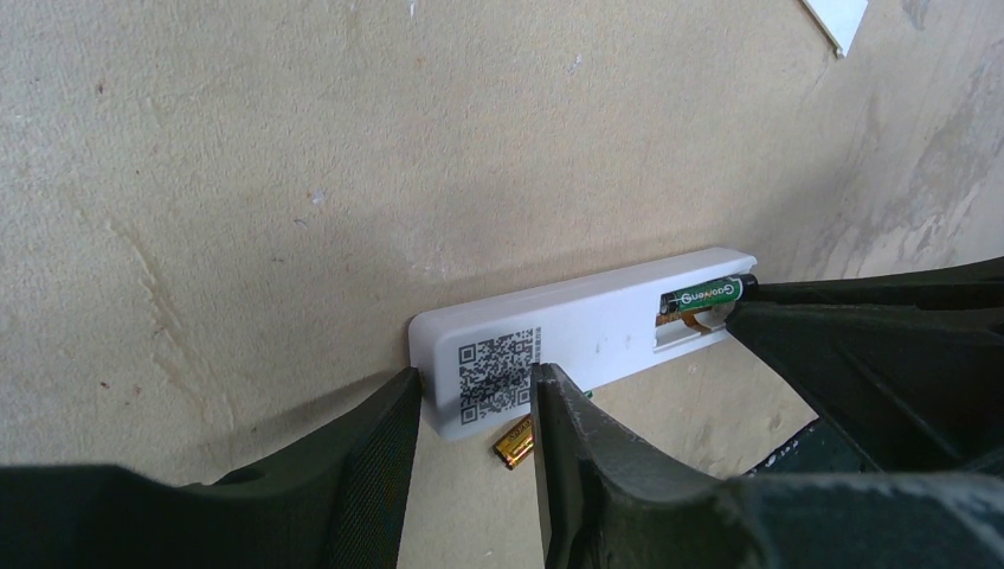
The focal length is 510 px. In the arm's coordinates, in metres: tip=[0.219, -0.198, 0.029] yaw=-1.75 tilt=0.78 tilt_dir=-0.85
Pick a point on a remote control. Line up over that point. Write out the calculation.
Remote control: pixel (592, 321)
Going straight down, the gripper lands at: (482, 372)
Error right in the image ≈ 0.041 m
Error up in the image ≈ 0.008 m
Image right, in the arm's axes = (cos(yaw), sin(yaw)) = (cos(-1.75), sin(-1.75)) = (-0.178, -0.984)
Image up, in the arm's axes = (-sin(yaw), cos(yaw)) = (0.984, -0.178)
Move = error right × image right + error up × image up = 0.041 × (-0.178, -0.984) + 0.008 × (0.984, -0.178) = (0.001, -0.042) m
Goal = tip + move = (0.219, -0.198) + (0.001, -0.042) = (0.220, -0.240) m
Length of the move = √(0.001² + (-0.042)²) = 0.042 m
Lined up before the move (within 0.02 m)? 0.042 ≥ 0.02, so no
